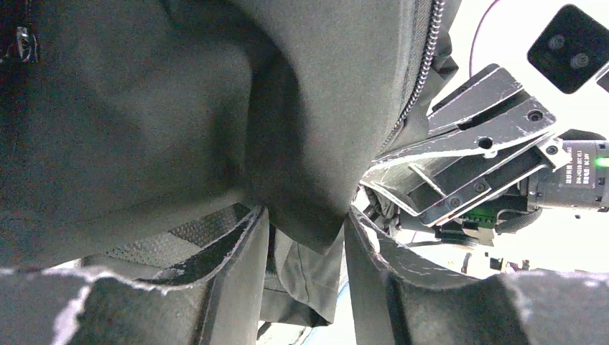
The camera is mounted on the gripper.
Am I right that point 381,134 is closer to the camera than point 407,167, or not?
=> Yep
Which of point 186,320 and point 80,108 is at the greater distance from the camera?
=> Point 80,108
Depth estimate for point 447,177, please. In millimeters, please.
=> Around 208mm
Which would the camera see as farther away: point 588,173 or point 264,128?
=> Point 588,173
Let me check the distance from point 447,177 to point 80,108. In millimeters, please.
=> Around 210mm
